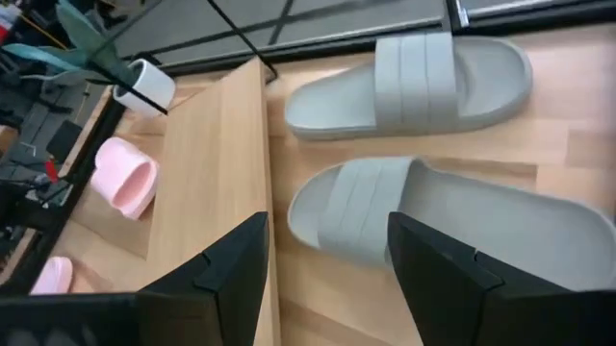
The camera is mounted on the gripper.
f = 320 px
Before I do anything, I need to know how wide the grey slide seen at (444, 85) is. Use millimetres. 96
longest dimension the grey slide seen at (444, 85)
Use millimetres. 256
